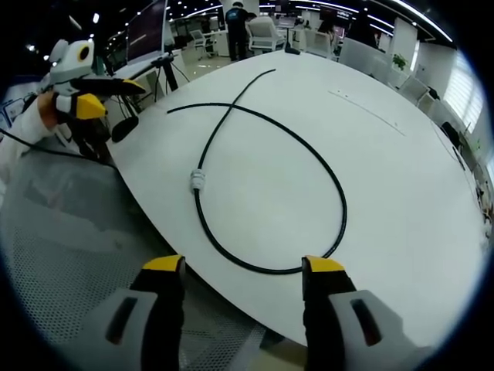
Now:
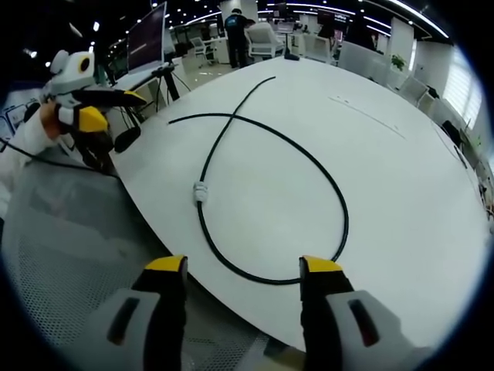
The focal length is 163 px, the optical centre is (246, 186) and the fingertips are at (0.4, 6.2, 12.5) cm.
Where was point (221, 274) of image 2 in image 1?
[218, 263]
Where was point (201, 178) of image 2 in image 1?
[199, 166]
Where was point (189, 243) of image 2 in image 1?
[186, 232]
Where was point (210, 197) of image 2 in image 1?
[207, 185]
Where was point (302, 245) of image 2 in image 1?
[300, 235]
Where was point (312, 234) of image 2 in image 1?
[310, 225]
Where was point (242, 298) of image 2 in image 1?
[240, 289]
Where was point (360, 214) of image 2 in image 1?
[359, 208]
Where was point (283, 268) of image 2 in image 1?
[282, 258]
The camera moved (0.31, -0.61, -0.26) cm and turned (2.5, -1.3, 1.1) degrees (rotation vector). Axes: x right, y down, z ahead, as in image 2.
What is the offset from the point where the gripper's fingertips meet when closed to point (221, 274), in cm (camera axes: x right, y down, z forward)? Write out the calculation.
Same point in image 1: (218, 263)
Lens distortion: too large to triangulate
Depth by eye ≈ 18.1 cm
Right of the camera ≈ -3.2 cm
Down from the camera ≈ 11.0 cm
From the fingertips = (right, down, depth) - fingertips = (-3.2, 11.0, 18.1) - (0.4, 6.2, 12.5) = (-3.6, 4.8, 5.6) cm
Would the fingertips close on that exact spot? no
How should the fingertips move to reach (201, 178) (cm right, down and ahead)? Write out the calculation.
Same point in image 1: (199, 166)
Lens distortion: small
Without the rotation = (199, 166) rotated by (-2.5, 1.3, -1.1) degrees = (203, 174)
Parallax in y = 174 - 178 = -4 px, too small to triangulate
Depth by eye ≈ 26.0 cm
Right of the camera = (x - centre x) * depth / focal length = (201 - 246) * 26.0 / 163 = -7.2 cm
Down from the camera = (y - centre y) * depth / focal length = (178 - 186) * 26.0 / 163 = -1.3 cm
From the fingertips = (right, down, depth) - fingertips = (-7.2, -1.3, 26.0) - (0.4, 6.2, 12.5) = (-7.6, -7.5, 13.5) cm
Would the fingertips close on that exact spot? no
